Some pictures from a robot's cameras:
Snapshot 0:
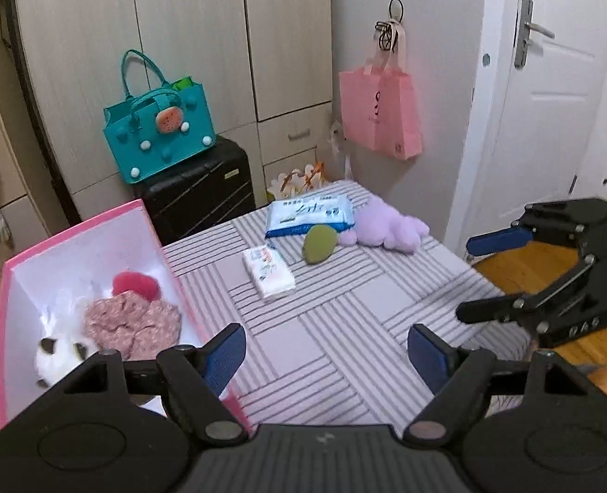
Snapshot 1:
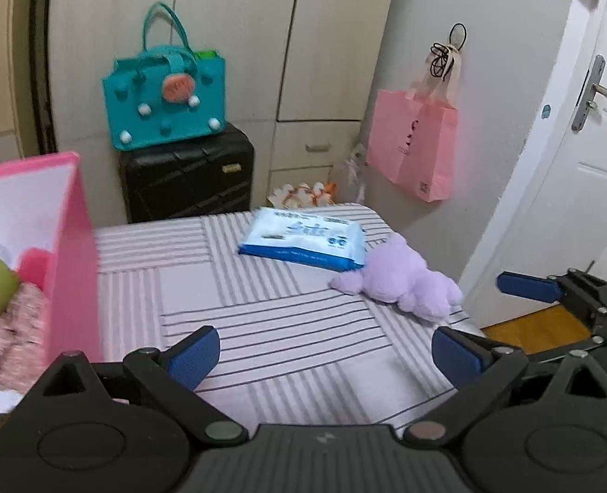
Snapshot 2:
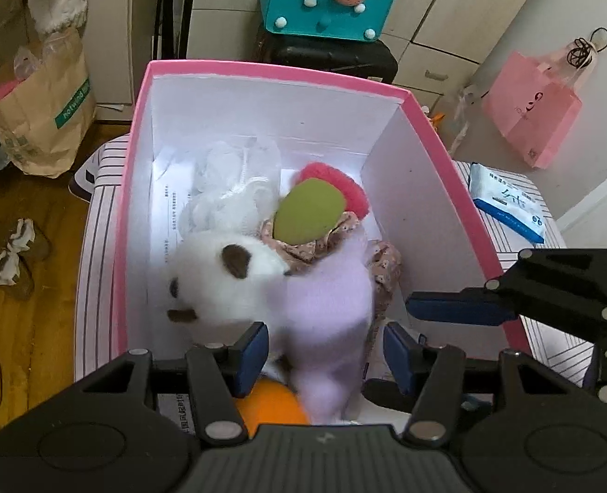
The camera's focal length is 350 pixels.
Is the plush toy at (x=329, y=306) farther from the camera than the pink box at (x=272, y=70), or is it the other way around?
pink box
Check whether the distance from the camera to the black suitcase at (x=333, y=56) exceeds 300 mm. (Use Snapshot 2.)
Yes
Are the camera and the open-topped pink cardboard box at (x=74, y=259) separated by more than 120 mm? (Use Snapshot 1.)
Yes
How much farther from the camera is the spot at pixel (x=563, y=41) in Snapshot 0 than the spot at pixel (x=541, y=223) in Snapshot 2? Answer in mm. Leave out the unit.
384
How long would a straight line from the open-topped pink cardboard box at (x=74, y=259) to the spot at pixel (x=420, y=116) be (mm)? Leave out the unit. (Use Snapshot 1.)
900
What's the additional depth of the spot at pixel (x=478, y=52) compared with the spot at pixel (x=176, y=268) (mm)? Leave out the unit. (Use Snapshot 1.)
392
